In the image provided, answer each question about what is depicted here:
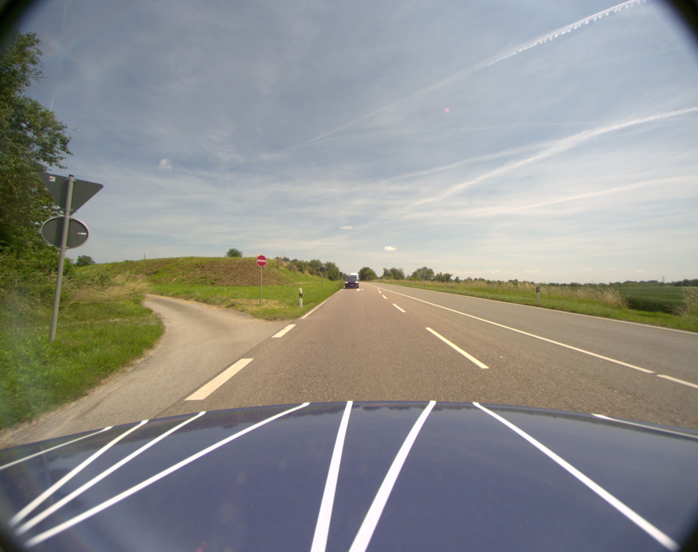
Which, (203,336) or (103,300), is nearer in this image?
(203,336)

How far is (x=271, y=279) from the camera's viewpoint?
88.3ft

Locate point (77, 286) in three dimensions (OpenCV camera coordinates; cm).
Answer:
(-1098, 31, 985)

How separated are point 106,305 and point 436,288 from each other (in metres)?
25.1

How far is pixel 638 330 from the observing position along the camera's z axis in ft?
23.0

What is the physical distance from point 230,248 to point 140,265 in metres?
12.8

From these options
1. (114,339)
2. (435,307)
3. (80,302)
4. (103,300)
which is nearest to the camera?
(114,339)

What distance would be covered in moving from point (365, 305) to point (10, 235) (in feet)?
56.5

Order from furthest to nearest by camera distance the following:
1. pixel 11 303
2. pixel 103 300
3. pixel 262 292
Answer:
pixel 262 292 → pixel 103 300 → pixel 11 303

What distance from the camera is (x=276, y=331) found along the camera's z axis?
26.1 feet

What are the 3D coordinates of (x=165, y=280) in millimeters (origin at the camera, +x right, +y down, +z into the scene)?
(-18282, 207, 24271)

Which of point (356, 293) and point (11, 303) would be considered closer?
point (11, 303)

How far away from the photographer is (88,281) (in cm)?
1200

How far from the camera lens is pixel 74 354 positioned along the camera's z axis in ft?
14.7

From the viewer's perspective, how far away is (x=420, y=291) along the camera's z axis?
956 inches

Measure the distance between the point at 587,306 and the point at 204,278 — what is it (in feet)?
91.6

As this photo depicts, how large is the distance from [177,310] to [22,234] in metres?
9.39

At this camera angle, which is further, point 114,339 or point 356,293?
point 356,293

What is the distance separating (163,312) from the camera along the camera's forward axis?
11714 millimetres

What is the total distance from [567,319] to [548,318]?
22.2 inches

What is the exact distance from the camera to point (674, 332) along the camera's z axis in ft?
21.6

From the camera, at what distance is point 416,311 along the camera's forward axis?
1096 cm

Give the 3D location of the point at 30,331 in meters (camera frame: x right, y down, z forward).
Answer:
(-8.73, 1.43, 6.70)
